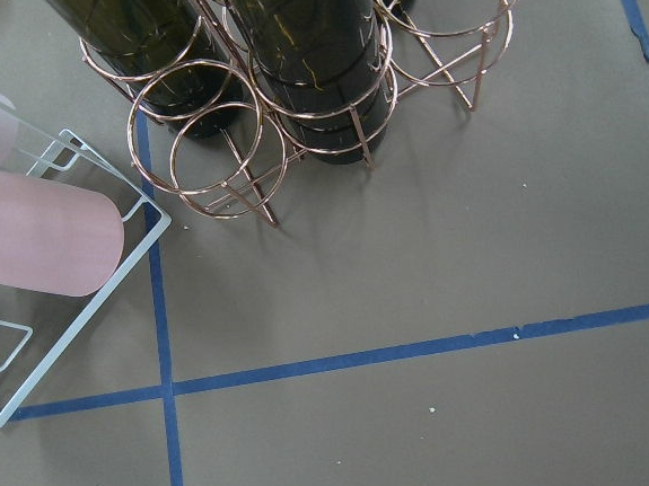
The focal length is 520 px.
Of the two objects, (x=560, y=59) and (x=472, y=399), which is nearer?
(x=472, y=399)

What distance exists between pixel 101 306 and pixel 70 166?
12.6 centimetres

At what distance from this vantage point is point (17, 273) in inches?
12.44

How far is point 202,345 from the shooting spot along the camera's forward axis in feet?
1.34

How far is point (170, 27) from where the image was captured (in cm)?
33.0

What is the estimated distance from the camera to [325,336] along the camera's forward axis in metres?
0.39

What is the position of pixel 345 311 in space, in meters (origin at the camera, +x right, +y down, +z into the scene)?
(0.016, 0.052, 0.393)

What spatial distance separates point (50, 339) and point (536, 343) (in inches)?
14.97

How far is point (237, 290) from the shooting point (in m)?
0.41

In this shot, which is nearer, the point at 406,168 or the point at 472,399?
the point at 472,399

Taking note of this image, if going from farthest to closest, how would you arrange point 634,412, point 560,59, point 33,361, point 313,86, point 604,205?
point 33,361 > point 560,59 > point 604,205 > point 634,412 > point 313,86

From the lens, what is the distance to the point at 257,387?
0.39m

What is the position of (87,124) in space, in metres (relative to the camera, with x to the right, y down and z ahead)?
(-0.211, -0.106, 0.465)

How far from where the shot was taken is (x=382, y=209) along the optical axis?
0.40m

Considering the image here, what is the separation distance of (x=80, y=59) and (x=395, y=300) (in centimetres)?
36.1

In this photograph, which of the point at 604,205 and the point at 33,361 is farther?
the point at 33,361

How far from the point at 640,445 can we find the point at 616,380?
0.140 feet

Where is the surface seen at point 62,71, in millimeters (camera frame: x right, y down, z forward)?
(-242, -159, 481)

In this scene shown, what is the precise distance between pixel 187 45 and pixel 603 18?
0.31 m

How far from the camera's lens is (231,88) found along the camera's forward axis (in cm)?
39.5

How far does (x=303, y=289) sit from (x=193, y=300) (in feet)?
0.29

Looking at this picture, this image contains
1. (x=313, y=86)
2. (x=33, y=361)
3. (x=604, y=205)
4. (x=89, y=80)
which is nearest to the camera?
(x=313, y=86)

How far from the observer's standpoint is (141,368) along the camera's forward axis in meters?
0.41
